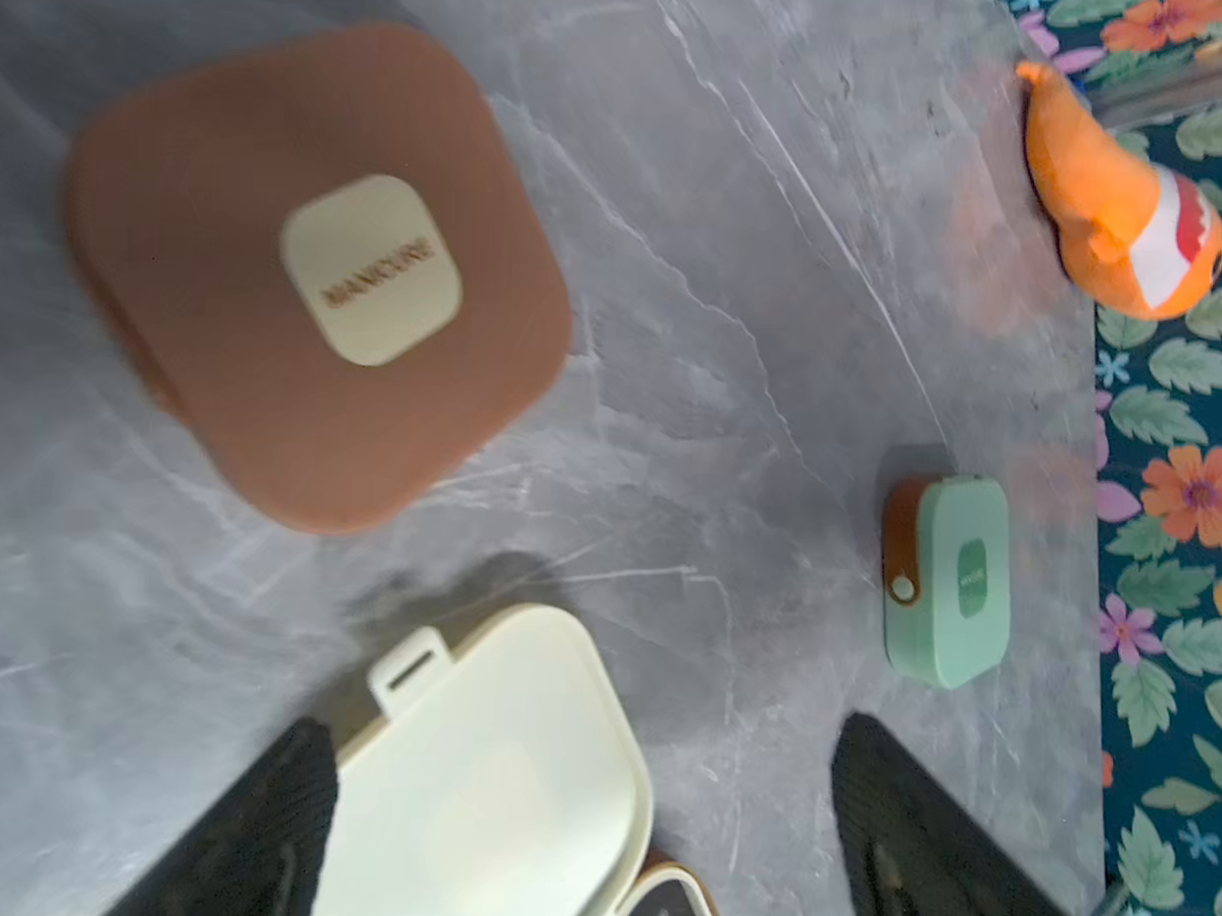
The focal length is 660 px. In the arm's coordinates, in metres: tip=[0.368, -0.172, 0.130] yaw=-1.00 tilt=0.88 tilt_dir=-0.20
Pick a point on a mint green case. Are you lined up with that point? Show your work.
Mint green case: pixel (946, 635)
Going straight down, the gripper lands at: (334, 610)
Offset right in the picture ≈ 0.322 m
Offset up in the picture ≈ -0.054 m
Picture right, in the arm's axes = (cos(yaw), sin(yaw)) = (cos(-1.00), sin(-1.00)) = (0.540, -0.841)
Picture up, in the arm's axes = (-sin(yaw), cos(yaw)) = (0.841, 0.540)
Move = offset right × picture right + offset up × picture up = 0.322 × (0.540, -0.841) + (-0.054) × (0.841, 0.540) = (0.128, -0.300) m
New position = tip + move = (0.368, -0.172) + (0.128, -0.300) = (0.496, -0.472) m
Length of the move = √(0.128² + (-0.300)²) = 0.326 m
Lined up (within 0.02 m)? 0.326 ≥ 0.02, so no
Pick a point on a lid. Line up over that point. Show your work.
Lid: pixel (312, 252)
Going straight down, the gripper lands at: (334, 610)
Offset right in the picture ≈ -0.019 m
Offset up in the picture ≈ 0.086 m
Picture right, in the arm's axes = (cos(yaw), sin(yaw)) = (cos(-1.00), sin(-1.00)) = (0.540, -0.841)
Picture up, in the arm's axes = (-sin(yaw), cos(yaw)) = (0.841, 0.540)
Move = offset right × picture right + offset up × picture up = -0.019 × (0.540, -0.841) + 0.086 × (0.841, 0.540) = (0.062, 0.062) m
New position = tip + move = (0.368, -0.172) + (0.062, 0.062) = (0.430, -0.110) m
Length of the move = √(0.062² + 0.062²) = 0.088 m
Already lined up (within 0.02 m)? 0.088 ≥ 0.02, so no
